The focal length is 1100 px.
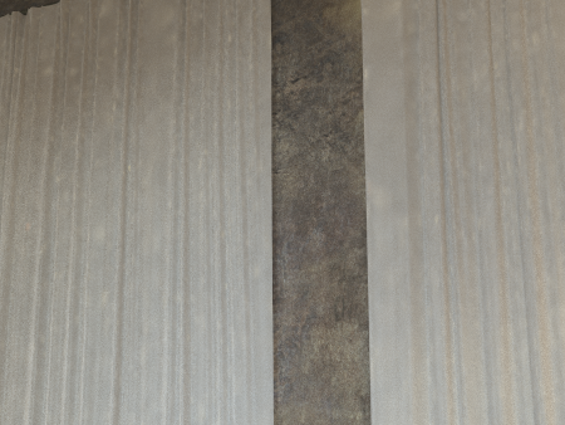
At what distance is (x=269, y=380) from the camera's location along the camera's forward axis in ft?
32.6

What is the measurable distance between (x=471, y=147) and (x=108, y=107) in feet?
13.0

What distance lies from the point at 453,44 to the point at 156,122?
3.12m

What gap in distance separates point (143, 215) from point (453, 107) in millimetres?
3235

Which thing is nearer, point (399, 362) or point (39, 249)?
point (399, 362)

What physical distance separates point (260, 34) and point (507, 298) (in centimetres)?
394

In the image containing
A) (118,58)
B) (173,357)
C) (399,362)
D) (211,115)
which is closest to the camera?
(399,362)

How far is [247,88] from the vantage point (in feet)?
37.2

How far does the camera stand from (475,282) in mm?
9615

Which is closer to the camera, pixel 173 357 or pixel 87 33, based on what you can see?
pixel 173 357

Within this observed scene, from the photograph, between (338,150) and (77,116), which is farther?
(77,116)

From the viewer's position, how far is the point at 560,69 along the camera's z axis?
33.2 feet

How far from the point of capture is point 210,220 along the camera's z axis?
35.6 feet

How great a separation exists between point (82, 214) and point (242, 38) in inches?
95.8

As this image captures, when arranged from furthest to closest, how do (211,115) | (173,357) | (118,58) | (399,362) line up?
(118,58), (211,115), (173,357), (399,362)

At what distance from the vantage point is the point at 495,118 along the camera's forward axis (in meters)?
10.2

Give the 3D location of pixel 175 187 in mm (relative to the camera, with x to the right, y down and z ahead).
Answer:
(-1061, -230, 11127)

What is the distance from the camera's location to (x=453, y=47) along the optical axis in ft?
34.9

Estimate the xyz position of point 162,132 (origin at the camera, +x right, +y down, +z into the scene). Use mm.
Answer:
(-1215, -793, 11495)

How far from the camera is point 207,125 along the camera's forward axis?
1131cm

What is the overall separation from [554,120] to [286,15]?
3.19 metres

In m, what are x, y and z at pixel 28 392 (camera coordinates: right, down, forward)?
(-2.49, 1.77, 10.79)

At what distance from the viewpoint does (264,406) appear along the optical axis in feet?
32.2
